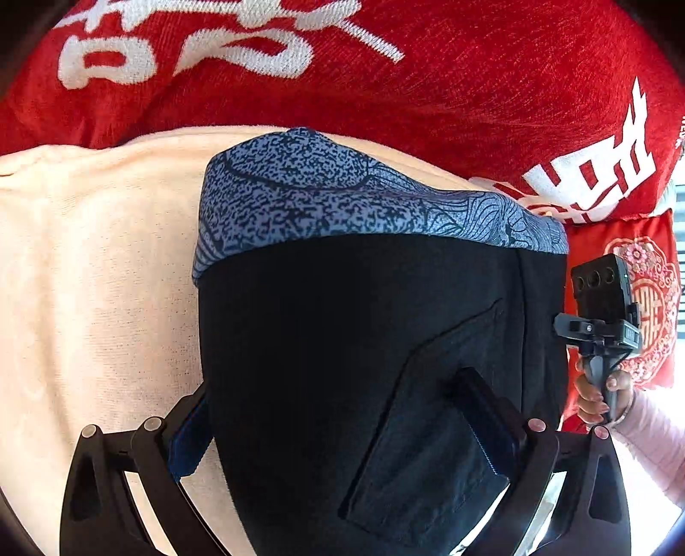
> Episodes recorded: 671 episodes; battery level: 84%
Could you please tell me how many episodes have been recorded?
671 episodes
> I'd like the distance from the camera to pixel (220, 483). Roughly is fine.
approx. 10 centimetres
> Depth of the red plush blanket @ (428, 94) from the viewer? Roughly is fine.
approx. 11 centimetres
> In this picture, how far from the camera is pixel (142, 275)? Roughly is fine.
approx. 10 centimetres
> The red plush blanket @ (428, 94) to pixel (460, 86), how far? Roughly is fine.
approx. 2 centimetres
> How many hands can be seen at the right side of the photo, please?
There is one hand at the right side.
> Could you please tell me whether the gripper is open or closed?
Open
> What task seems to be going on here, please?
Handling or folding a garment
